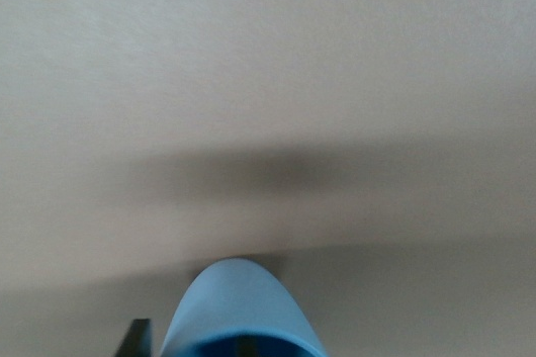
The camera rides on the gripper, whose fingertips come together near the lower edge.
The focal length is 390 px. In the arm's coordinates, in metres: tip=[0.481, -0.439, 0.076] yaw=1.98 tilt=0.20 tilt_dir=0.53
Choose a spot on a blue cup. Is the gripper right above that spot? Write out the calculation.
Blue cup: pixel (238, 300)
Spot straight below the gripper: (192, 310)
Gap right in the picture ≈ 0.020 m
Gap up in the picture ≈ 0.012 m
Picture right, in the arm's axes = (cos(yaw), sin(yaw)) = (cos(1.98), sin(1.98)) = (-0.398, 0.917)
Picture up, in the arm's axes = (-sin(yaw), cos(yaw)) = (-0.917, -0.398)
Move = gap right · picture right + gap up · picture up = 0.020 · (-0.398, 0.917) + 0.012 · (-0.917, -0.398) = (-0.019, 0.014) m
Target = tip + move = (0.481, -0.439) + (-0.019, 0.014) = (0.462, -0.425) m
Length of the move = √((-0.019)² + 0.014²) = 0.024 m
Lined up (within 0.02 m)? 0.024 ≥ 0.02, so no
